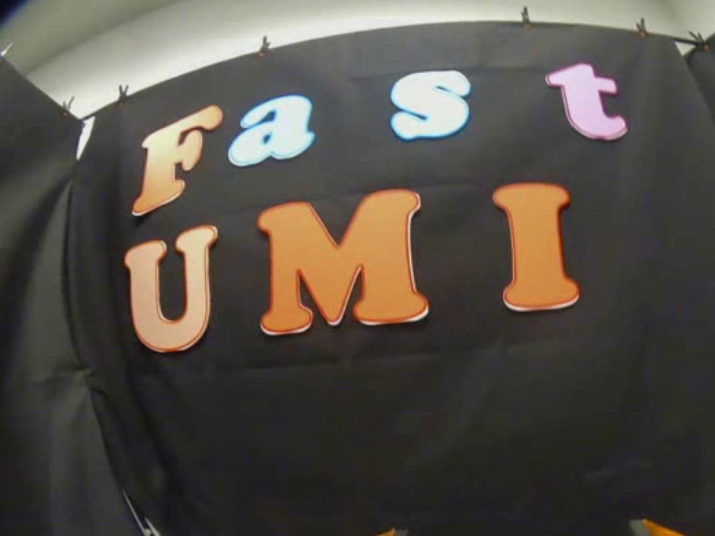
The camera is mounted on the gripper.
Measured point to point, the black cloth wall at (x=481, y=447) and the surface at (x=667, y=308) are 57 cm apart.
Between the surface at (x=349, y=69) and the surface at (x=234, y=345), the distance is 90 cm.
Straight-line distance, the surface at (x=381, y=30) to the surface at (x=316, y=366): 115 cm.
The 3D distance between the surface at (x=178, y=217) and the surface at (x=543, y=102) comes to 103 cm.
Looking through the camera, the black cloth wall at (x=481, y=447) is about 87 cm away.
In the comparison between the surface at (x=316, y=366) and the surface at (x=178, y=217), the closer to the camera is the surface at (x=316, y=366).
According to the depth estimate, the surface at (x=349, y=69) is 119 cm from the camera.
